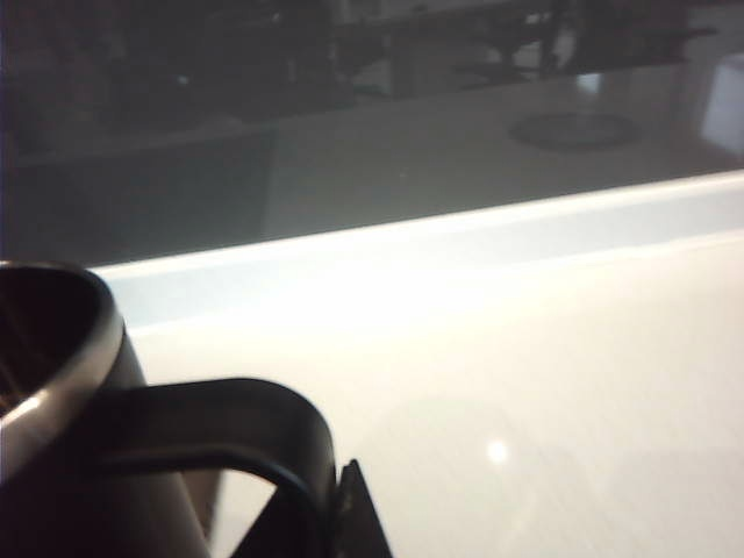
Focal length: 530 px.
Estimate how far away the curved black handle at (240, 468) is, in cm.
7.6
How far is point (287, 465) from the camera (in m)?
0.07
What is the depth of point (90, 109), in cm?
36.7
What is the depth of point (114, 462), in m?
0.07
